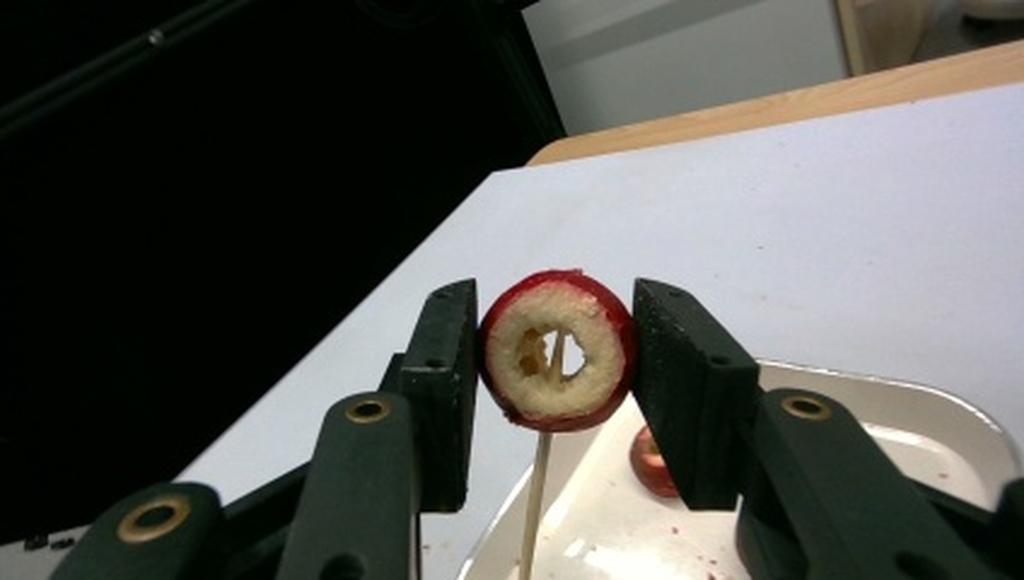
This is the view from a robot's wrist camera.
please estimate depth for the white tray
20.1 centimetres
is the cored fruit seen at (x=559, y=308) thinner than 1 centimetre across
nope
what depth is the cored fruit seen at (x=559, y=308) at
8.4 centimetres
